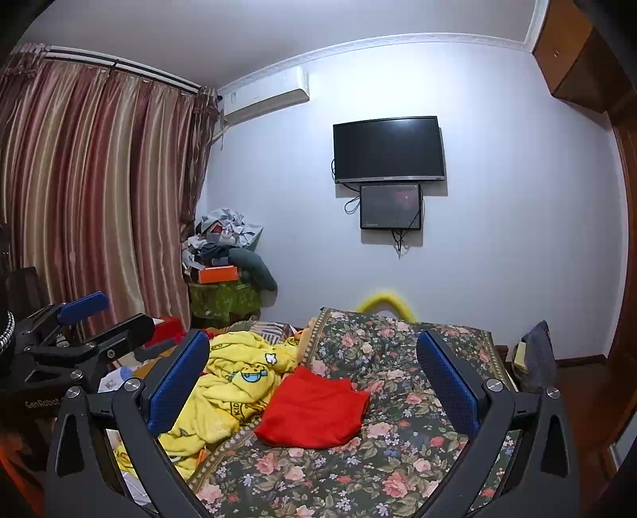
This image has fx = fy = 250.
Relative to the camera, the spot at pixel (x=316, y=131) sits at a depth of 1.61 m.
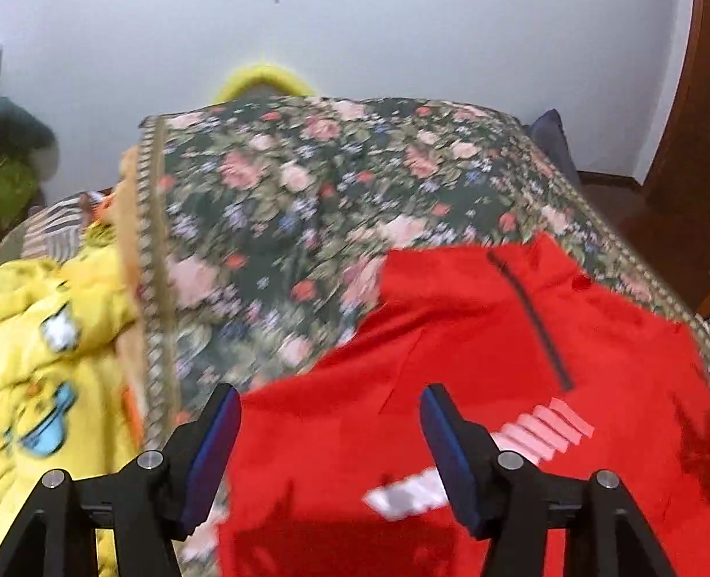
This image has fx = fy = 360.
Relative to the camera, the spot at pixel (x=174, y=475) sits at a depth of 0.07 m.
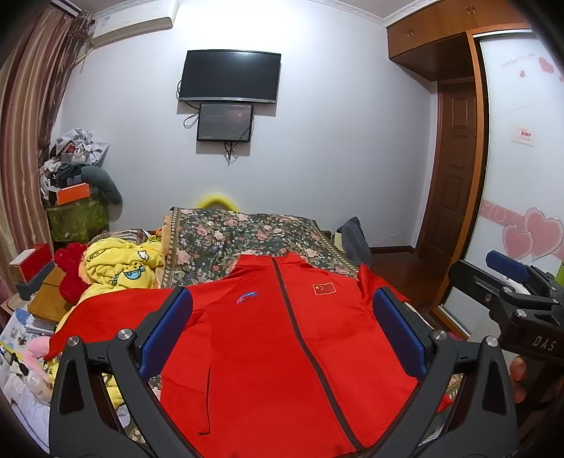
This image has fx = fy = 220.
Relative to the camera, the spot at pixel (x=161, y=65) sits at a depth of 1.11 m.
